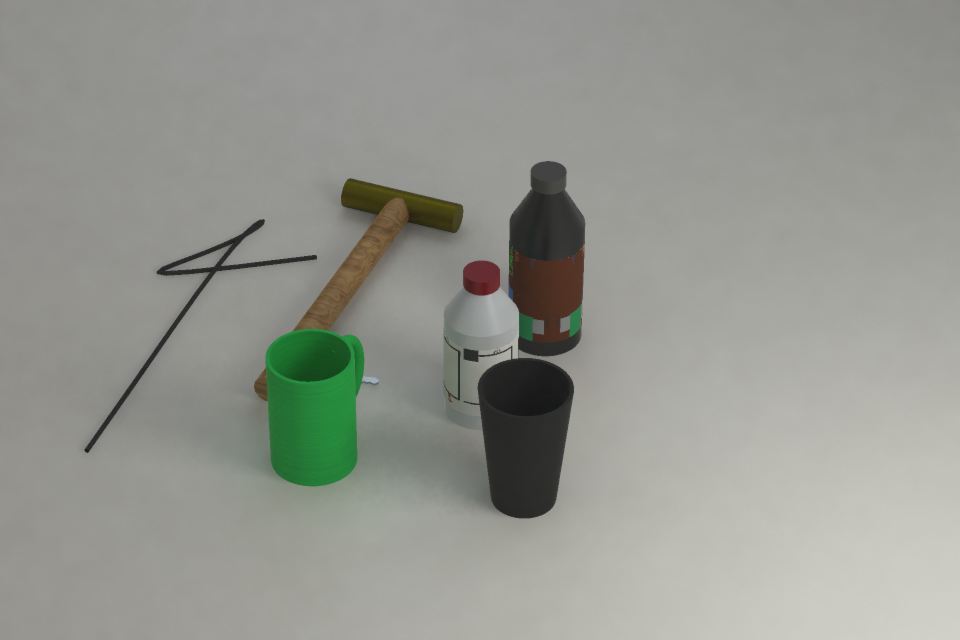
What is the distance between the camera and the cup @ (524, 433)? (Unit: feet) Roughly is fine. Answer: I'd say 7 feet.
